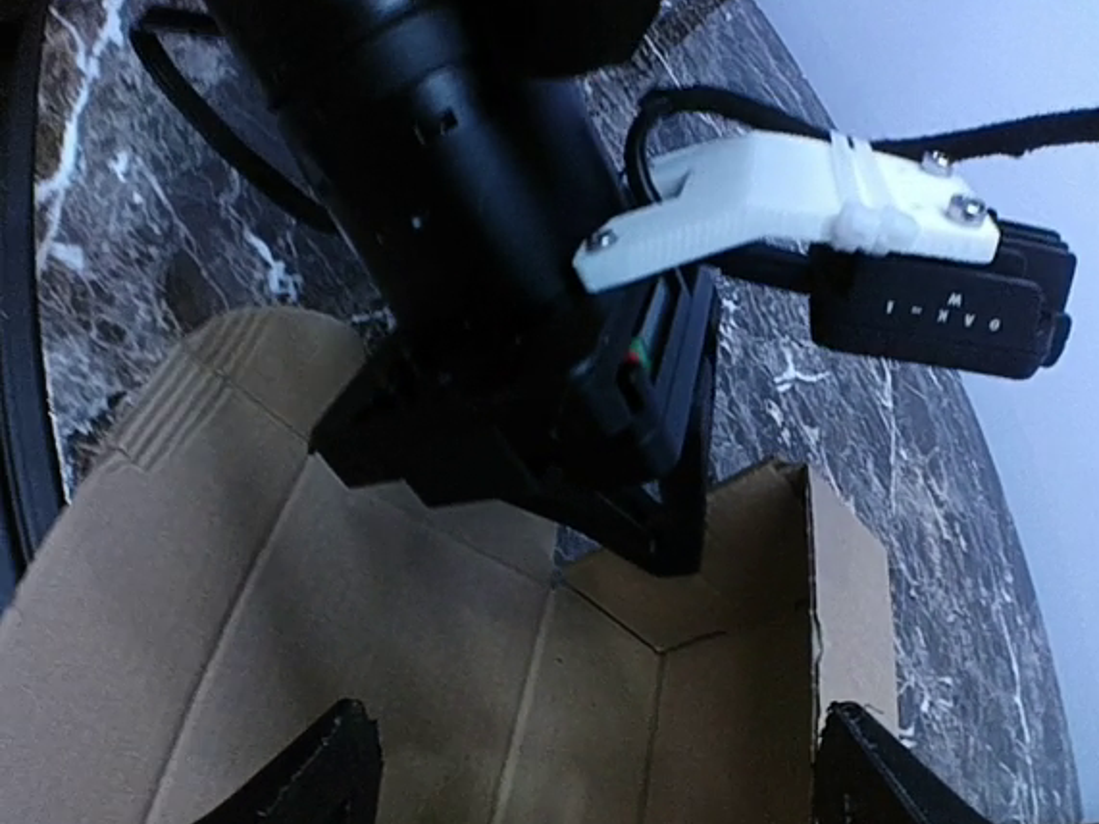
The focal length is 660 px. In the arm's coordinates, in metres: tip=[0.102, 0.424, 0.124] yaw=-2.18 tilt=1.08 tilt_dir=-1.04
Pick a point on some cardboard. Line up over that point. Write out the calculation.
Cardboard: pixel (591, 715)
Where the gripper would land: (363, 723)
Offset right in the image ≈ 0.071 m
Offset up in the image ≈ 0.007 m
Image right, in the arm's axes = (cos(yaw), sin(yaw)) = (cos(-2.18), sin(-2.18)) = (-0.572, -0.820)
Image up, in the arm's axes = (-sin(yaw), cos(yaw)) = (0.820, -0.572)
Move = offset right * image right + offset up * image up = 0.071 * (-0.572, -0.820) + 0.007 * (0.820, -0.572) = (-0.035, -0.062) m
Target = tip + move = (0.102, 0.424) + (-0.035, -0.062) = (0.067, 0.362) m
Distance to move = sqrt((-0.035)^2 + (-0.062)^2) = 0.071 m
Lined up before moving (within 0.02 m)? 0.071 >= 0.02, so no
